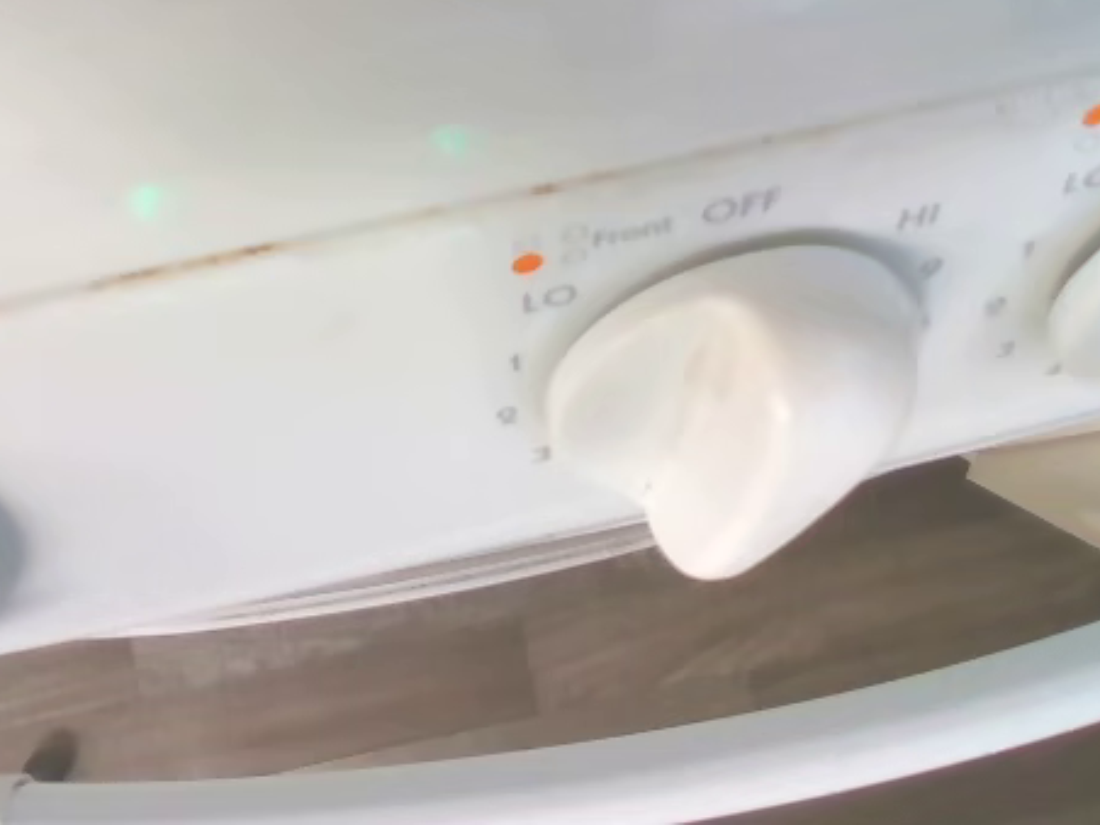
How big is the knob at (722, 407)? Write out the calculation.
Physical size: about 4.7 cm
Endpoints: (633, 497), (873, 258)
Size in the image = sqrt((873 - 633)^2 + (497 - 258)^2) = 339 px
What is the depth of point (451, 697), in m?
1.04
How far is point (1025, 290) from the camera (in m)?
0.20
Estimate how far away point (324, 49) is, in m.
0.14
